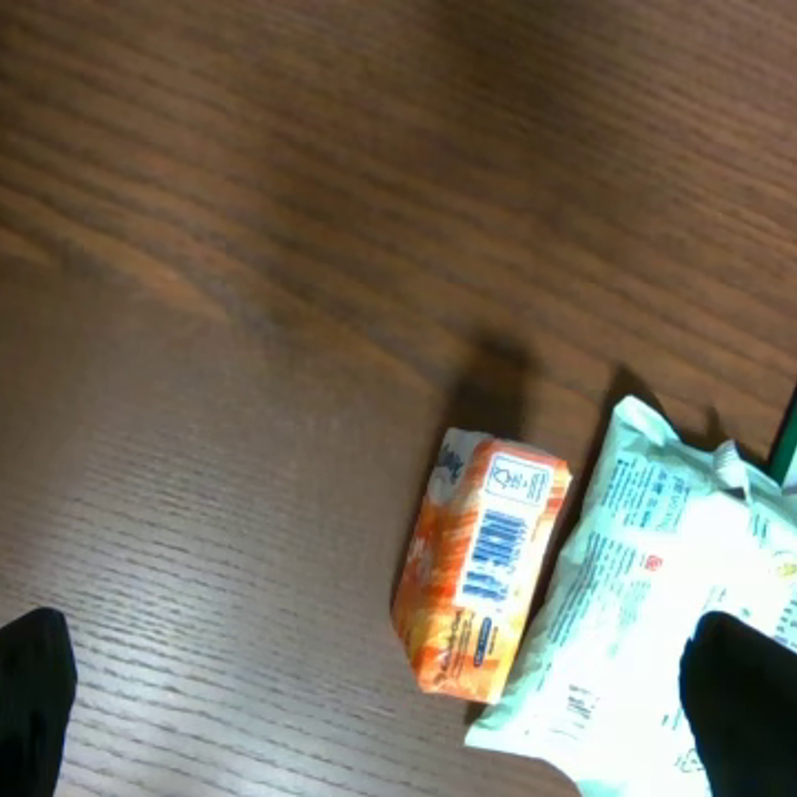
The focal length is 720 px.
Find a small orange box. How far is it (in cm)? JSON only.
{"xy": [497, 485], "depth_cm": 20.3}
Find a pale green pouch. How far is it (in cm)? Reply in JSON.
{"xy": [689, 545], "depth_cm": 23.4}
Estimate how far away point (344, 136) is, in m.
0.249
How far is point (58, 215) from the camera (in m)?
0.240
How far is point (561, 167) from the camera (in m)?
0.257
